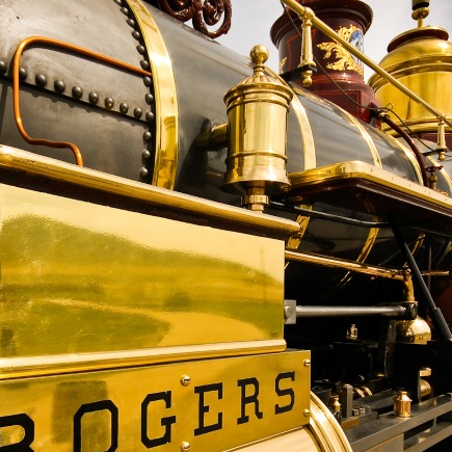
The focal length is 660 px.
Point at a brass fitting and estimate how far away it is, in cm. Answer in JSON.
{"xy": [258, 136], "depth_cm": 164.6}
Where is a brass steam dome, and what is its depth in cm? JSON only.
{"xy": [423, 69], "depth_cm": 487.1}
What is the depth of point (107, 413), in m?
1.206
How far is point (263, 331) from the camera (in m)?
1.464
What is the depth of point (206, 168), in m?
1.780
